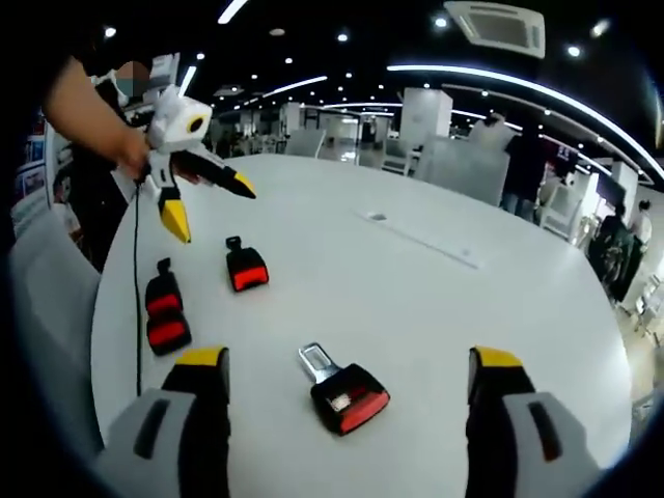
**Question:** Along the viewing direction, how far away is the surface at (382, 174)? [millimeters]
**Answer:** It's 998 mm away.

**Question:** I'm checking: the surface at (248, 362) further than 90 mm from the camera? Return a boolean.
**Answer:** true

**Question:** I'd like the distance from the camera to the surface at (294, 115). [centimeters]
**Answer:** Looks like 534.9 cm.

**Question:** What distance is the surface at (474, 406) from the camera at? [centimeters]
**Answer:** Close to 6.2 cm.

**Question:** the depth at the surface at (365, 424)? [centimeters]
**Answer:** Somewhere near 13.6 cm.

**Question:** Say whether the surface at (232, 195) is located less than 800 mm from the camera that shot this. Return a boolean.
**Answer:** true

